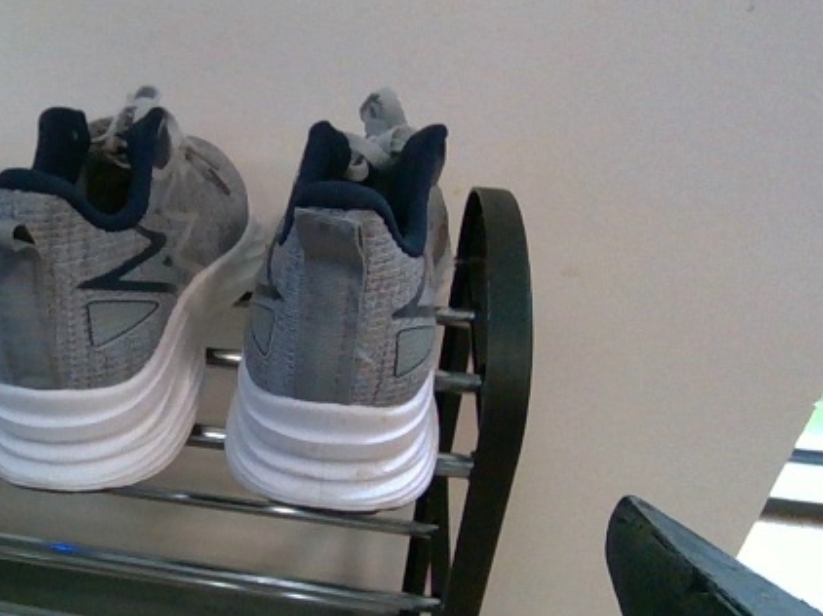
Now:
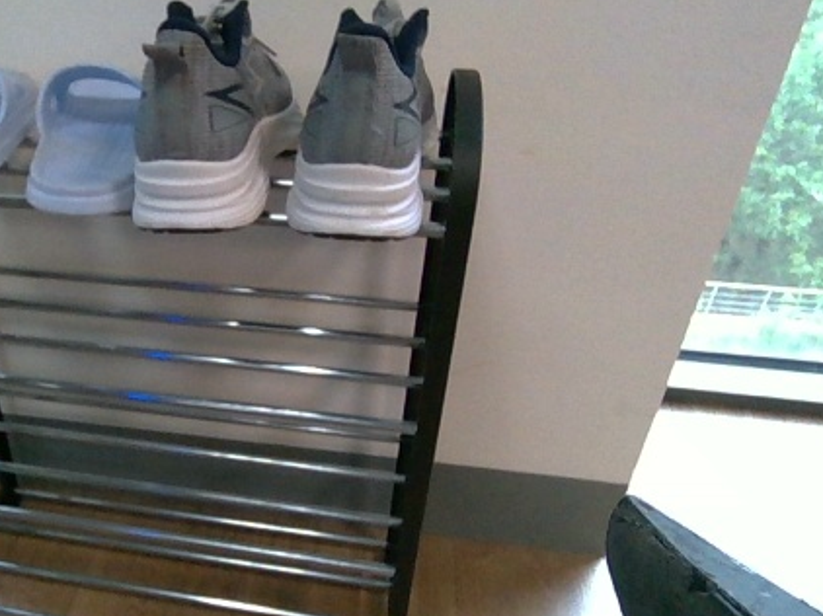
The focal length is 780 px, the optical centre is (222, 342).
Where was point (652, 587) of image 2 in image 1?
on the gripper
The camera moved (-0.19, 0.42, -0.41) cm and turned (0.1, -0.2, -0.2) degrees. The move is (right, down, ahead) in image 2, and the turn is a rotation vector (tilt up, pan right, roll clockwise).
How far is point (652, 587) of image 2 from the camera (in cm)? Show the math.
In image 1: it moves with the camera, so can't triangulate
Depth ≈ 8.9 cm
